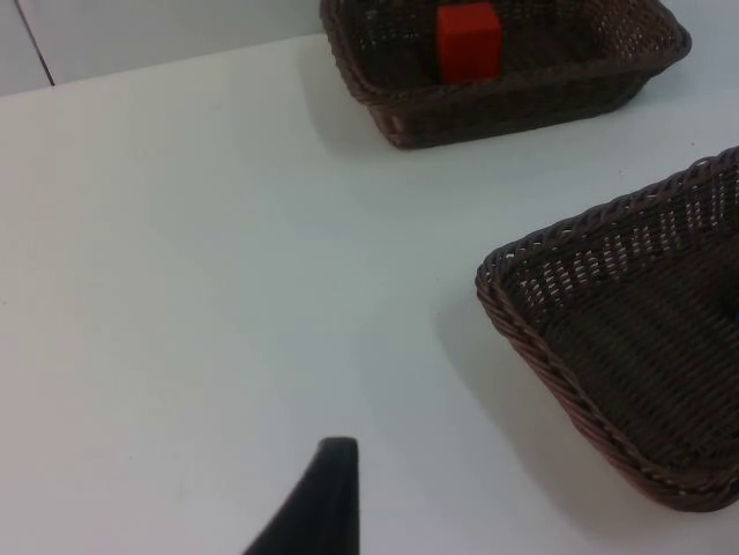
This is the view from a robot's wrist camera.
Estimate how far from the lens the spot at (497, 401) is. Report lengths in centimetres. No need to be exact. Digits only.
45
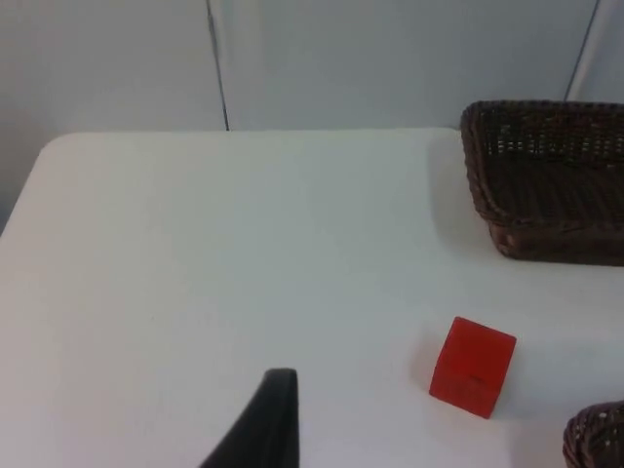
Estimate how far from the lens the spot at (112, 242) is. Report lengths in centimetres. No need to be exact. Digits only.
60
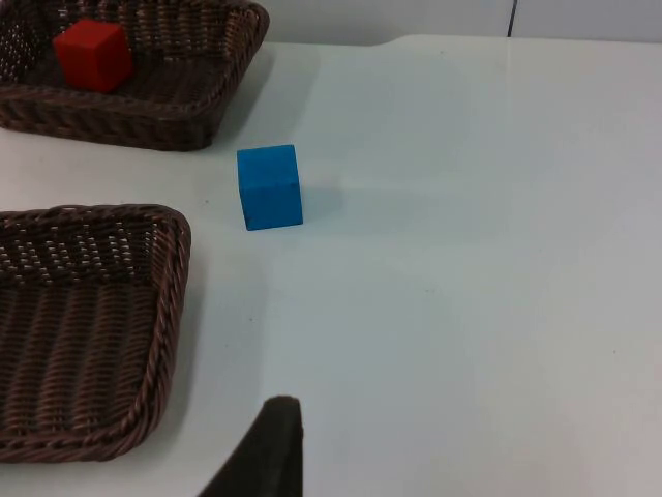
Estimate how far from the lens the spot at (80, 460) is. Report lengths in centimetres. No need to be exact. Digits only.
36
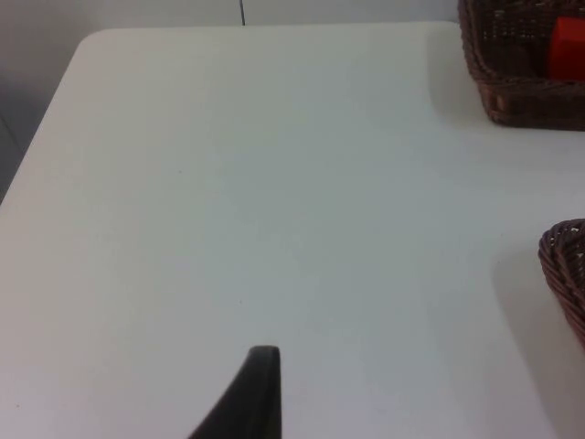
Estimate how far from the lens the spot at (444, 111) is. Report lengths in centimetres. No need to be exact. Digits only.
62
